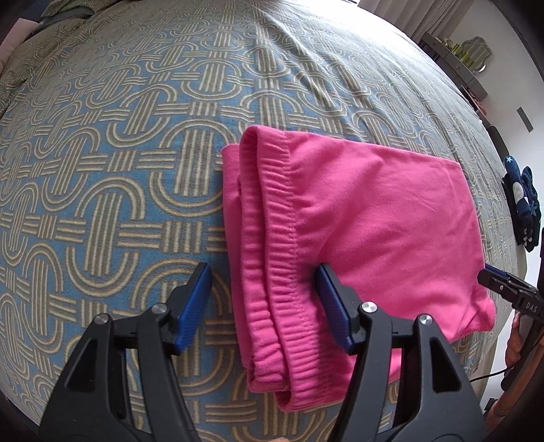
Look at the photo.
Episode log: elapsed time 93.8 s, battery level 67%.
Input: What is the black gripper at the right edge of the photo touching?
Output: It is touching the edge of a bright pink piece of fabric.
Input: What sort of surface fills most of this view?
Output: A bed with a blue and tan patterned cover
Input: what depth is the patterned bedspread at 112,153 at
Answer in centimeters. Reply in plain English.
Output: Maybe 13.7 centimetres.
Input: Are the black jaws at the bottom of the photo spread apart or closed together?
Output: Spread apart
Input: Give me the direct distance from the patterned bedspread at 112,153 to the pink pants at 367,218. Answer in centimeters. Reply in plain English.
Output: I get 19.9 centimetres.
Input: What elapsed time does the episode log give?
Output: The elapsed time is 93.8 s.
